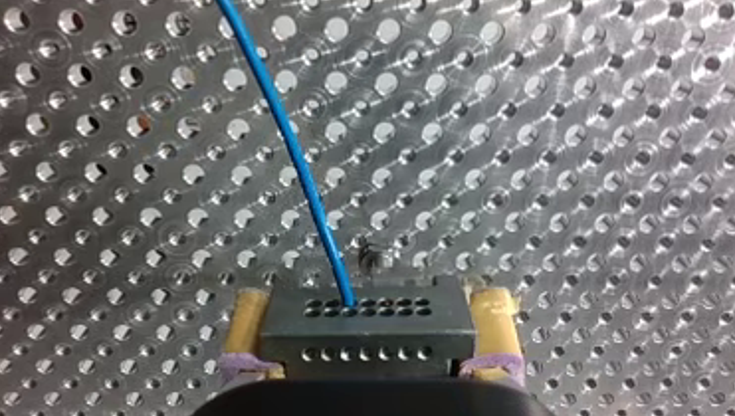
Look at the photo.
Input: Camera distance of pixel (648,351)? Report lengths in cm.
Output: 29.7
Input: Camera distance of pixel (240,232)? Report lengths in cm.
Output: 26.3
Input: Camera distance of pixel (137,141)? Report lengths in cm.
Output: 24.5
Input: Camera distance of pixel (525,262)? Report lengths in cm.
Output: 27.4
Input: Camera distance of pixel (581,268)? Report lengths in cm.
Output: 27.7
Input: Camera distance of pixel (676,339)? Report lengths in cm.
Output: 29.4
